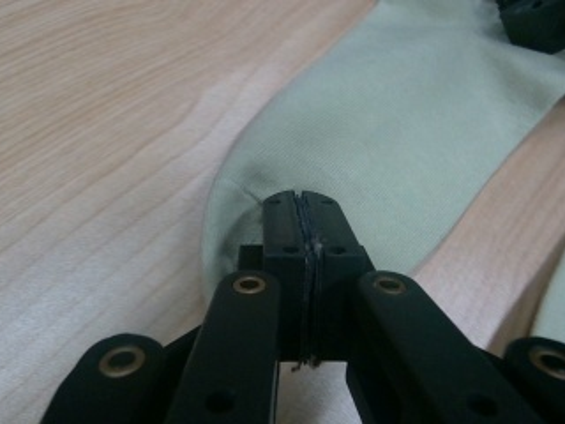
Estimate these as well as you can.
> What depth does the camera see point (491, 211) at, in inches? No need to be exact.
5
> Depth to point (512, 99), please. [inches] No need to be exact.
6
> Based on this photo, what's the distance between point (362, 163) and point (52, 361), in inches? No need to be exact.
4
> distance camera point (362, 163)
[inches] No need to be exact.
4
> Tell me which of point (27, 327) and point (113, 345) sits nearer to the lens.
point (113, 345)
> How much distance separates the camera from point (52, 361), in inches? No need to be exact.
4
> I'm checking: point (474, 89) further than 3 inches from the camera? (Y/N)
Y.
